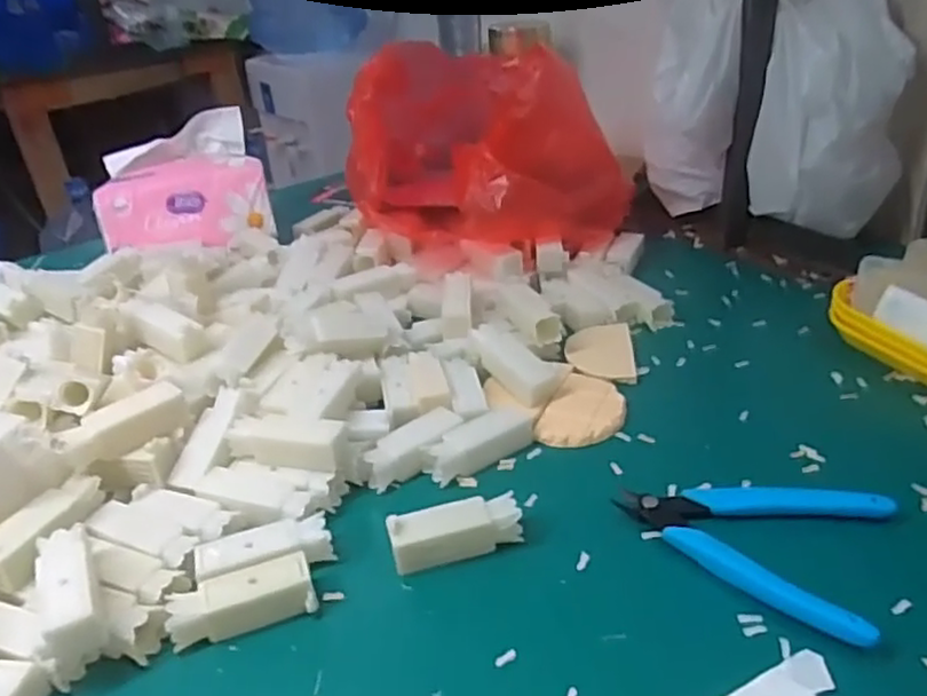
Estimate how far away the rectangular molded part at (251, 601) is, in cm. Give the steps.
Opposite edges: (165, 625), (311, 580)
True span ≈ 6.7 cm
Span in pixels = √((311 − 165)² + (625 − 580)²) = 153 px
Focal length ≈ 760 px
Distance from the camera = focal length × true span / span in pixels = 760 × 6.7 / 153 = 33.3 cm
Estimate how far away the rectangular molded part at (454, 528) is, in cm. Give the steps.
Opposite edges: (391, 547), (522, 515)
True span ≈ 6.3 cm
Span in pixels = √((522 − 391)² + (547 − 515)²) = 135 px
Distance from the camera = focal length × true span / span in pixels = 760 × 6.3 / 135 = 35.5 cm
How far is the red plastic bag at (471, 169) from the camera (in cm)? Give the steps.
Opposite edges: (346, 183), (633, 185)
True span ≈ 24.2 cm
Span in pixels = √((633 − 346)² + (185 − 183)²) = 287 px
Distance from the camera = focal length × true span / span in pixels = 760 × 24.2 / 287 = 64.1 cm
